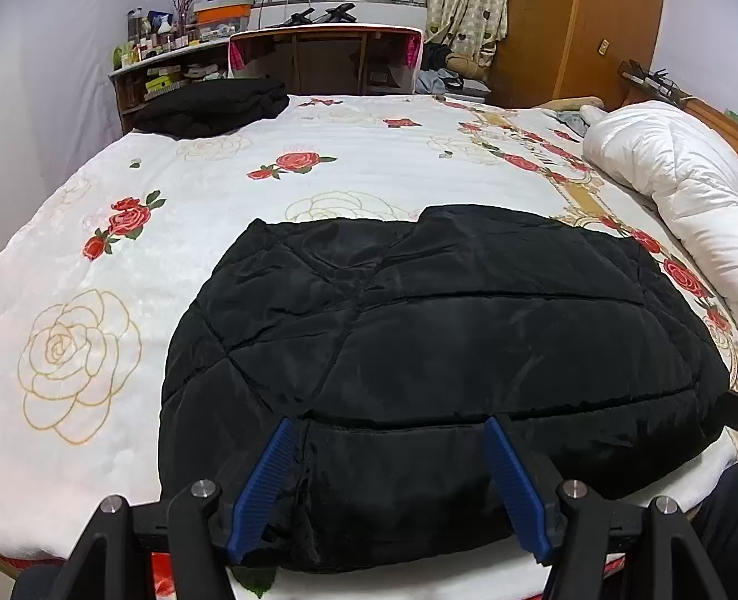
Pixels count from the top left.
Locate a black quilted jacket with one point.
=> [436, 347]
